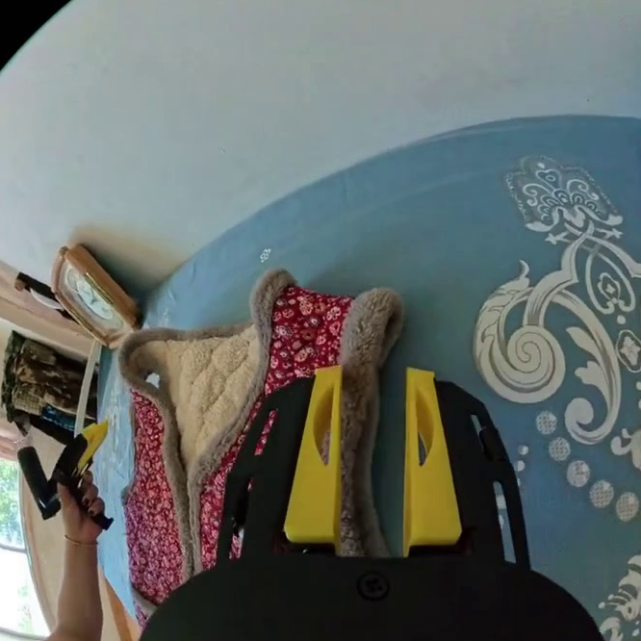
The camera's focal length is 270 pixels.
the spot at (147, 236) to the spot at (228, 204) dist (centimeters): 21.5
the spot at (147, 236) depth value (centimeters): 51.4
closest to lens, the spot at (389, 455) or the spot at (410, 193): spot at (389, 455)
